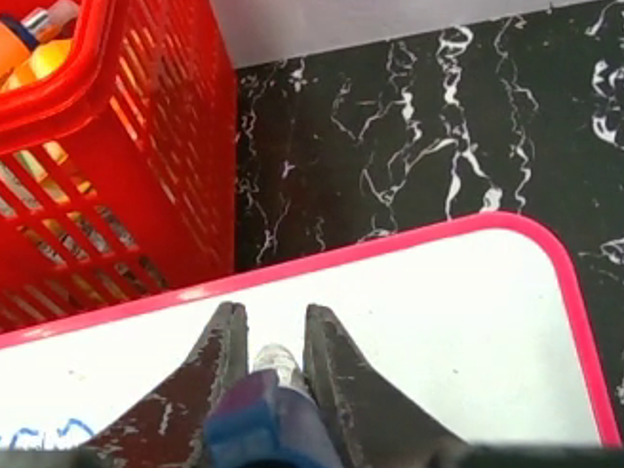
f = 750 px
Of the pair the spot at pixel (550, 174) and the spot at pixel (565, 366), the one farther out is the spot at pixel (550, 174).
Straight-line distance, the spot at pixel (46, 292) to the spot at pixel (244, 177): 7.8 in.
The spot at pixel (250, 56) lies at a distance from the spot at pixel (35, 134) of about 15.0 in.
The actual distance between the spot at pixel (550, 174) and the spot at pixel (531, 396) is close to 10.9 in.
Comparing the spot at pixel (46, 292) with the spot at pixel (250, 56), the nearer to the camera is the spot at pixel (46, 292).
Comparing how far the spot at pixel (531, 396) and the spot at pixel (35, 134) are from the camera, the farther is the spot at pixel (35, 134).
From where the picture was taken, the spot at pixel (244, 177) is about 23.1 in away.
